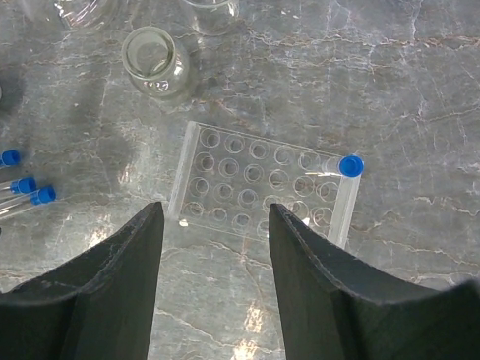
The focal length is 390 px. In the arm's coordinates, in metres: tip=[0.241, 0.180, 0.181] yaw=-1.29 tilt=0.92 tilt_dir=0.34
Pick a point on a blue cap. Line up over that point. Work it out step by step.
Blue cap: pixel (350, 166)
Where the gripper would land: (233, 195)
Gap right in the picture: about 0.074 m
Gap up in the picture: about 0.020 m
Picture right, in the arm's axes = (cos(yaw), sin(yaw)) = (cos(-1.29), sin(-1.29)) = (0.277, -0.961)
Picture up, in the arm's axes = (-sin(yaw), cos(yaw)) = (0.961, 0.277)
Move = gap right * picture right + gap up * picture up = 0.074 * (0.277, -0.961) + 0.020 * (0.961, 0.277) = (0.040, -0.066) m
Target = tip + move = (0.241, 0.180) + (0.040, -0.066) = (0.281, 0.114) m
Distance to move = sqrt(0.040^2 + (-0.066)^2) = 0.077 m
Already lined up (within 0.02 m)? 0.077 >= 0.02, so no
